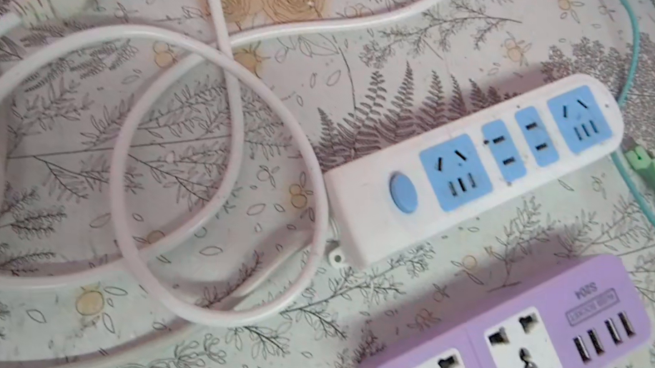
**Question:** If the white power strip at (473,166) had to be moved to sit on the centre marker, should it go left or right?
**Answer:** left

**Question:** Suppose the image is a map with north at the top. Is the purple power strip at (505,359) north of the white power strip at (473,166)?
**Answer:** no

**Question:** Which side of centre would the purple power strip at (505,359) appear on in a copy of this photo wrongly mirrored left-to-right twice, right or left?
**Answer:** right

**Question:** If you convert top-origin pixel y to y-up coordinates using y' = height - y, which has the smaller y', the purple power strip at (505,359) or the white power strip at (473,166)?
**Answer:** the purple power strip

